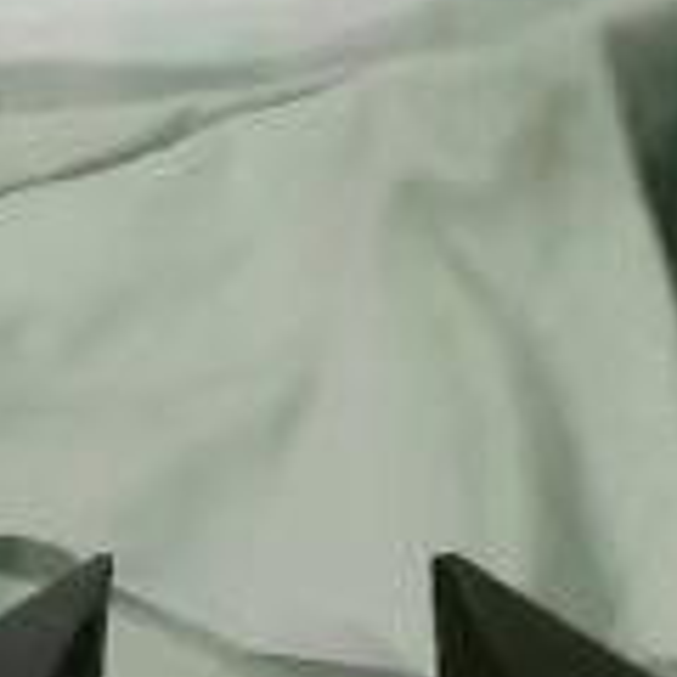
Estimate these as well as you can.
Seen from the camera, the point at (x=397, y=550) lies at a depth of 298 mm.
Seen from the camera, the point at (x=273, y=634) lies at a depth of 316 mm.
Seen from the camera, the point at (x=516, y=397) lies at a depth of 283 mm.
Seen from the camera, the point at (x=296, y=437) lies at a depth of 305 mm.
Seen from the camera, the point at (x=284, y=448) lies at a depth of 307 mm.
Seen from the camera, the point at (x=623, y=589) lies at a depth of 279 mm.
